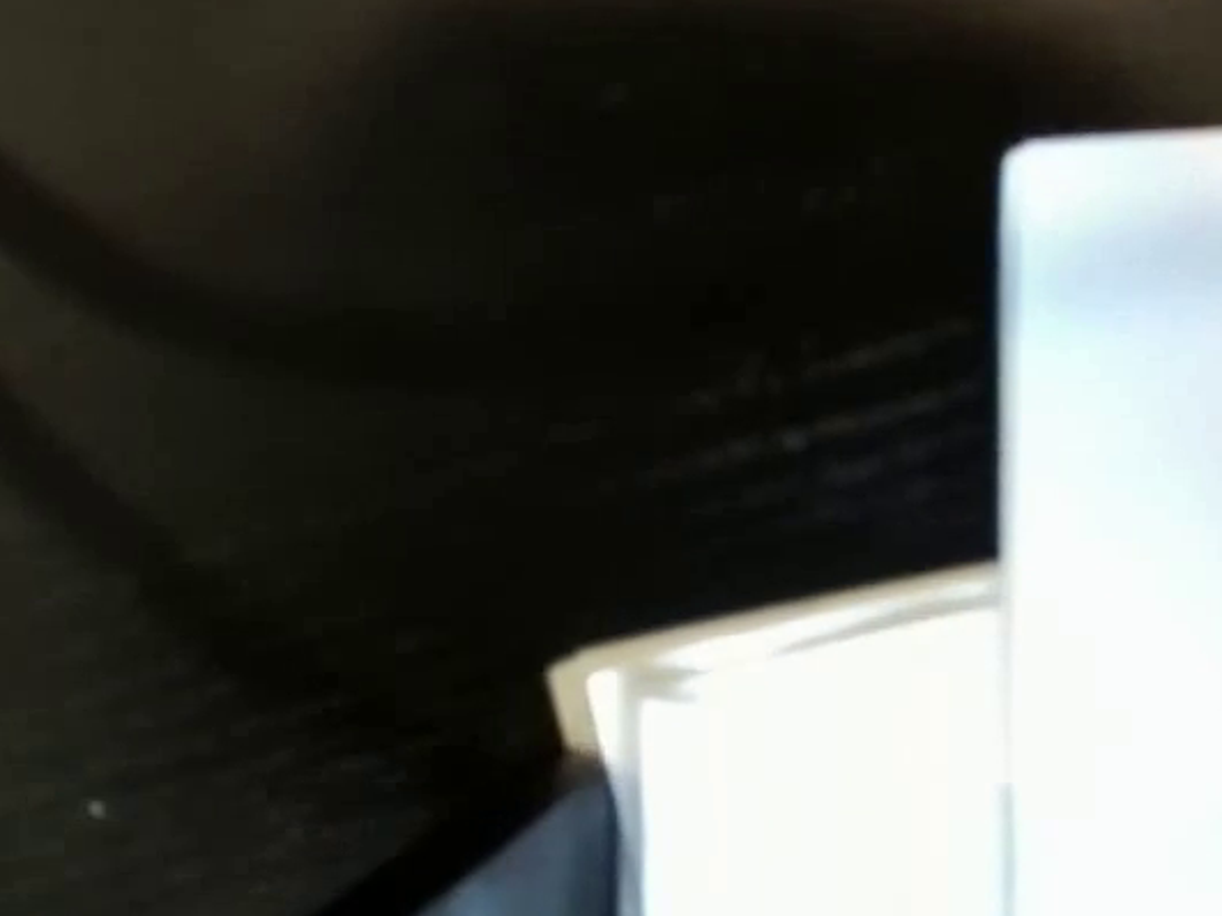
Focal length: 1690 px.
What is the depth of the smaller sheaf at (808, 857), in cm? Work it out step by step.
True span ≈ 3.3 cm
Endpoints: (621, 882), (1002, 833)
Span in the image = √((1002 - 621)² + (882 - 833)²) = 384 px
Depth = focal length × true span / span in the image = 1690 × 3.3 / 384 = 14.5 cm
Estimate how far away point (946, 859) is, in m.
0.143
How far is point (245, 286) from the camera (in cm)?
13.0
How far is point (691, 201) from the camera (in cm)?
12.7
